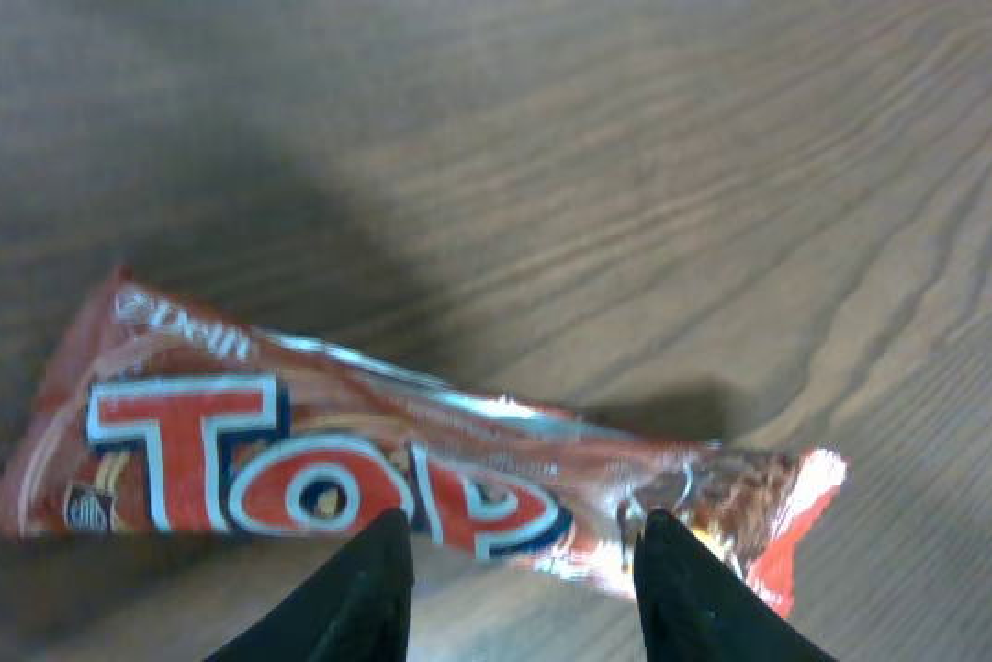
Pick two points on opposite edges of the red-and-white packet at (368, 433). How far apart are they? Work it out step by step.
Actual span ≈ 17.9 cm
Endpoints: (35, 399), (839, 481)
Span in the image = sqrt((839 - 35)^2 + (481 - 399)^2) = 808 px
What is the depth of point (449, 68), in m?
0.167
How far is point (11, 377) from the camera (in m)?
0.114
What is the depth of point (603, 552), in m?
0.125
